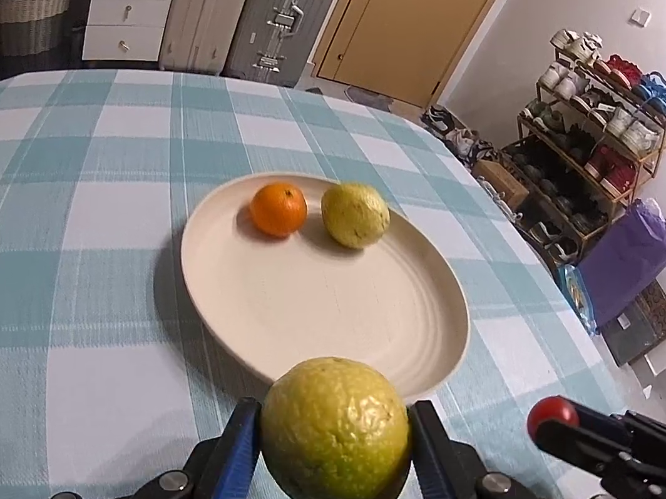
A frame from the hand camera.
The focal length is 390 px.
What displacement of the pale yellow fruit at pixel (353,211), in camera-frame left/right, up/down and forward/back, would make it coincide with the large yellow-green citrus at pixel (333,417)? Answer in millimeters.

left by 13 mm, down by 95 mm, back by 162 mm

So if the plate at pixel (281,304) were to go to where the large yellow-green citrus at pixel (333,417) is, what's that move in the camera's left/right, up/down and forward/back? Answer in millimeters.

right by 32 mm, down by 31 mm, back by 136 mm

Would the robot find the pale yellow fruit at pixel (353,211) narrow enough for its fingers, which open to 30 mm? Write 1 for yes and 0 for no.

0

